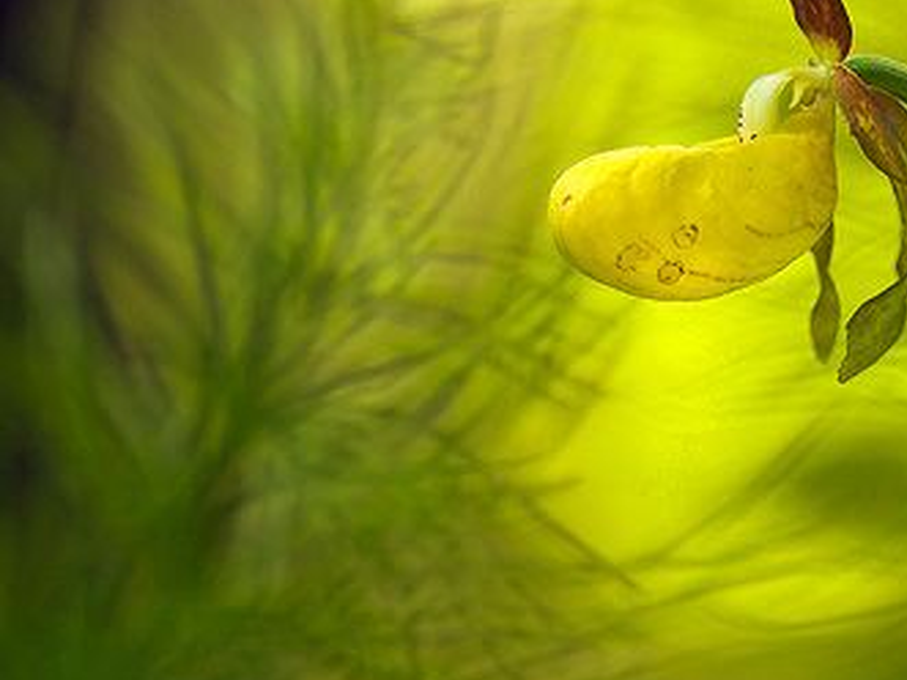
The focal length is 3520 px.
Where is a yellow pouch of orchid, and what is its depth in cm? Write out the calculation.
Location: (697, 209)
Endpoints: (554, 239), (834, 182)
Size in the image = sqrt((834 - 554)^2 + (239 - 182)^2) = 286 px
Real size ≈ 3.4 cm
Distance from the camera = focal length * real size / size in the image = 3520 * 3.4 / 286 = 41.8 cm
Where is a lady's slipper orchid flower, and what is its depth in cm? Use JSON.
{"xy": [779, 124], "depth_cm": 42.8}
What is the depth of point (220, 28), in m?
0.531
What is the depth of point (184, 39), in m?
0.533
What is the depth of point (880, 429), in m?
0.513
